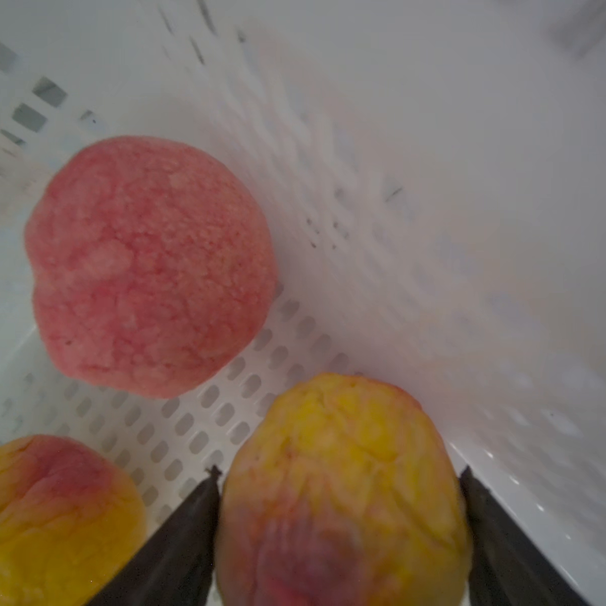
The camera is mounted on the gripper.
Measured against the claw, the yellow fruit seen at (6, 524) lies left.
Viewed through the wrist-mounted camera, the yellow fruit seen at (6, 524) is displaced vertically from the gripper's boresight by 12 millimeters down.
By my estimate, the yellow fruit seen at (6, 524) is 100 millimeters from the camera.
